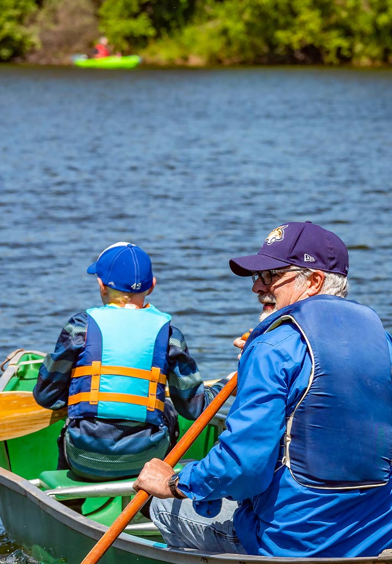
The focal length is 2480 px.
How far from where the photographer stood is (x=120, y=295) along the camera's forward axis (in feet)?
36.9

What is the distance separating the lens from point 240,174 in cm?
4124

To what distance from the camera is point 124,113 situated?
6205 centimetres

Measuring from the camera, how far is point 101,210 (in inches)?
1329

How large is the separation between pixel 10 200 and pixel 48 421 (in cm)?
2201

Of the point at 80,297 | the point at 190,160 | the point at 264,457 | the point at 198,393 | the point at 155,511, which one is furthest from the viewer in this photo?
the point at 190,160

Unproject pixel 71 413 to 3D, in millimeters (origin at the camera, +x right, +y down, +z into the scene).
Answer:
(-574, 604, 11383)

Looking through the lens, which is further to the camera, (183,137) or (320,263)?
(183,137)

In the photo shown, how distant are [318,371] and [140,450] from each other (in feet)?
11.3

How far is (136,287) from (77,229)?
19830 millimetres

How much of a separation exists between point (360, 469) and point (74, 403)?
10.9 ft

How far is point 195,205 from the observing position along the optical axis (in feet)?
114

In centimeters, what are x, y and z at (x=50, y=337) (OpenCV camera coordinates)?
(-119, 46, 2027)

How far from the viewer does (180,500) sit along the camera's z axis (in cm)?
959

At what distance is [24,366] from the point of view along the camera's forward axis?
15023 mm

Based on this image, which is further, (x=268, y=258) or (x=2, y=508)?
(x=2, y=508)

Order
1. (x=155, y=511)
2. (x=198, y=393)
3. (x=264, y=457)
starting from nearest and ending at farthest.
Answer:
(x=264, y=457), (x=155, y=511), (x=198, y=393)

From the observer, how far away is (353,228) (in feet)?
102

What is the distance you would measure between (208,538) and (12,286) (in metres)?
15.1

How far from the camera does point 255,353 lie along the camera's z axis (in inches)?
321

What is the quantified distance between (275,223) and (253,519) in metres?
22.9

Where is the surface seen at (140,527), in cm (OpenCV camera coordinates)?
(-25, 108, 1090)

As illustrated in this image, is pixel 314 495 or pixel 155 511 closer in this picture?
pixel 314 495
